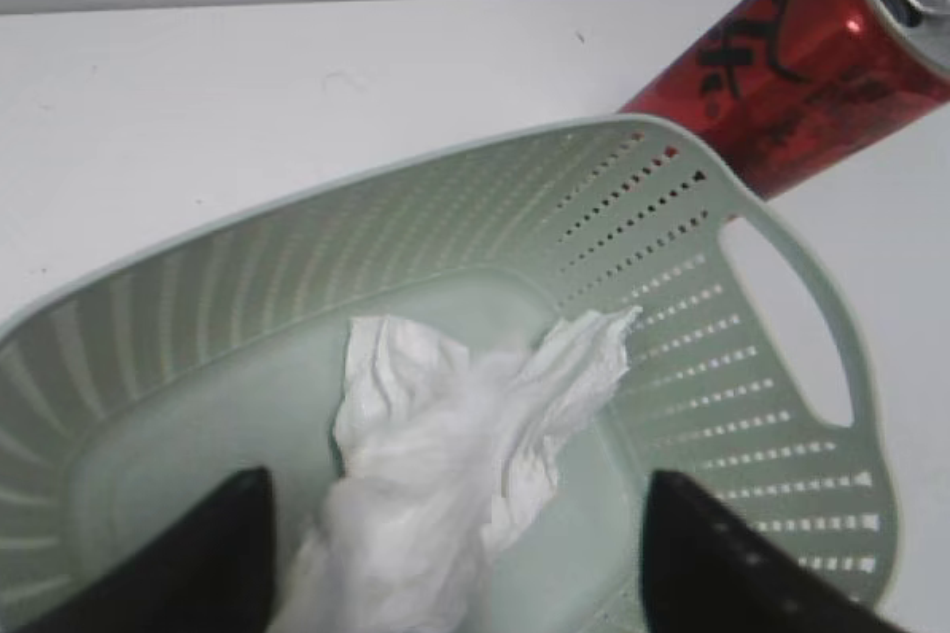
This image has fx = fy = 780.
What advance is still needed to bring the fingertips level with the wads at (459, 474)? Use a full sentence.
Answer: The along-axis distance from the fingertips to the wads at (459, 474) works out to 10.8cm.
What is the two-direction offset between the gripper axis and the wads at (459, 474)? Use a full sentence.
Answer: The alignment correction needed for the wads at (459, 474) in the gripper frame is 0.3cm to the right and 5.9cm down.
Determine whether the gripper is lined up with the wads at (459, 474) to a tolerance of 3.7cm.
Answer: No
